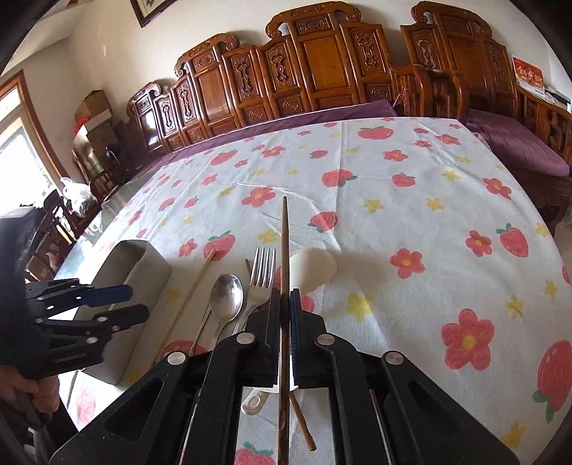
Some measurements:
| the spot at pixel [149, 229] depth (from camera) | 40.7 cm |
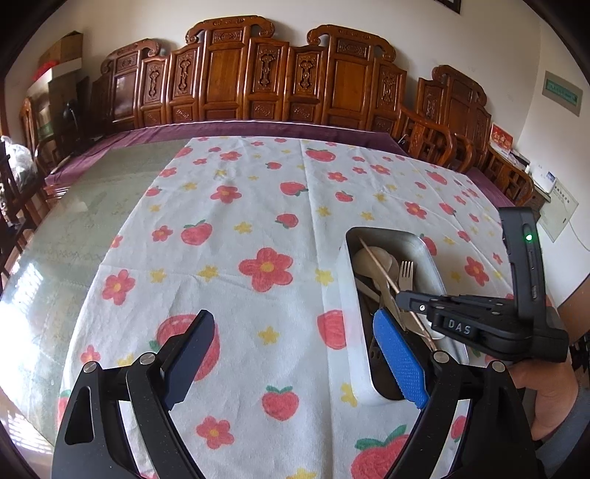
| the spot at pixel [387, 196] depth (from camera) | 45.2 cm |
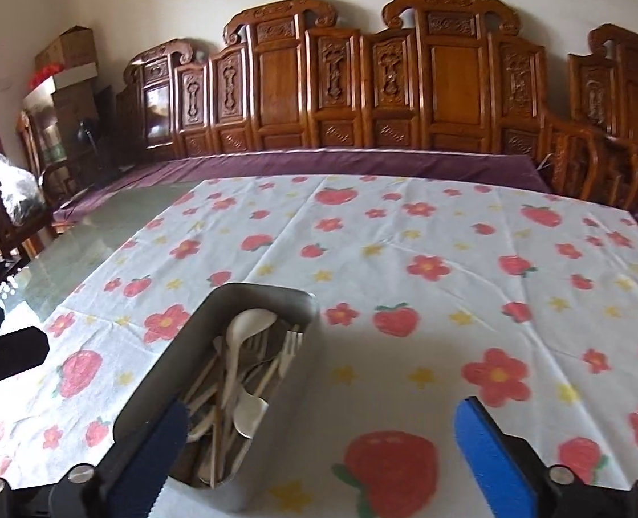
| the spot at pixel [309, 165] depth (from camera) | 117.7 cm |
